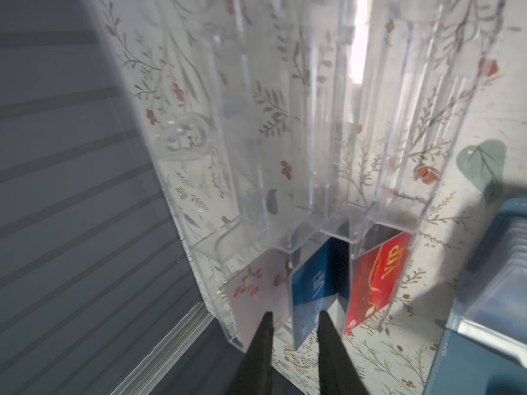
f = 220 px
### To increase the gap between the pink-white card located at column 254, row 287 and the red VIP card located at column 381, row 273 by moving only the pink-white card located at column 254, row 287, do I sweep it left or right in the image?
left

### Which way, leftward or rightward in the camera's view, must the red VIP card located at column 381, row 273 be slid to knock into the pink-white card located at column 254, row 287?
leftward

